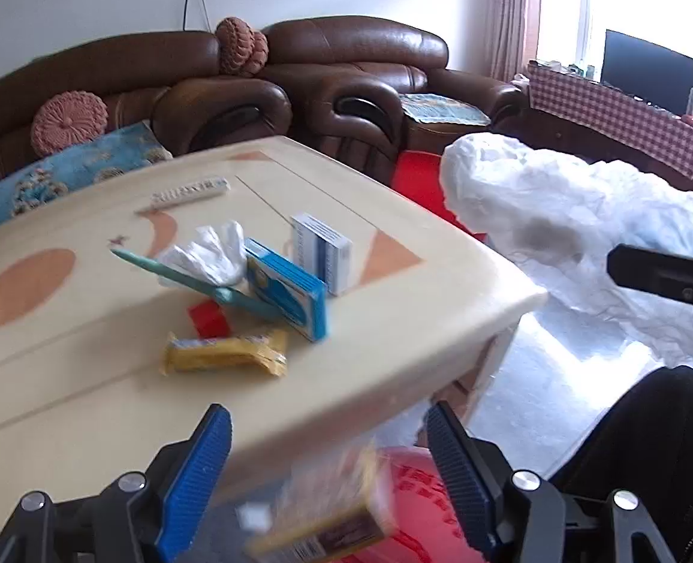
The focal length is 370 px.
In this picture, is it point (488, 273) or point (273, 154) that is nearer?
point (488, 273)

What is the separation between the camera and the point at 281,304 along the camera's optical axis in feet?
1.14

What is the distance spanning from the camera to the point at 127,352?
31.6cm

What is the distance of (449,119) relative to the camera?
1675 mm

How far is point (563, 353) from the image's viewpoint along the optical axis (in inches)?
38.93

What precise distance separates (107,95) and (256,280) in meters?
1.67

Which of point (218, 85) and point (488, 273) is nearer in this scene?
point (488, 273)

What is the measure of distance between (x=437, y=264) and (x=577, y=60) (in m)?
3.08

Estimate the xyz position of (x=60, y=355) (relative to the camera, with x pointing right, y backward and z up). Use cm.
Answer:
(-30.8, -30.4, -7.1)

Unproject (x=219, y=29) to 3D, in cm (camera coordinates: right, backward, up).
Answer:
(-64.8, -155.1, 136.8)

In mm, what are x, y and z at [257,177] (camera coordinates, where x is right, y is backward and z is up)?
(-172, -689, 207)

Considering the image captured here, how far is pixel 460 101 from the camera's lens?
191.5cm

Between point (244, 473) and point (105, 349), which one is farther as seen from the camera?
point (105, 349)

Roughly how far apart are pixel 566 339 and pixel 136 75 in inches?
82.42

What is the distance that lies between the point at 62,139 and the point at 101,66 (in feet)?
1.42

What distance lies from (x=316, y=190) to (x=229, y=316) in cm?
34.3

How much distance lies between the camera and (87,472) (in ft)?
0.69

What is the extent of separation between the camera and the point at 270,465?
0.27m

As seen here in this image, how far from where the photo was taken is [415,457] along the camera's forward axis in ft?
1.48

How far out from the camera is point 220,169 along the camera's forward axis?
72.8 centimetres

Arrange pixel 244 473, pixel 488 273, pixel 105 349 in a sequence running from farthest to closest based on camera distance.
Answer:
pixel 488 273 > pixel 105 349 > pixel 244 473

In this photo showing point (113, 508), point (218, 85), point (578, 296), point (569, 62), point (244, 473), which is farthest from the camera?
point (569, 62)

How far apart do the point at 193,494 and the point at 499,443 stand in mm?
835
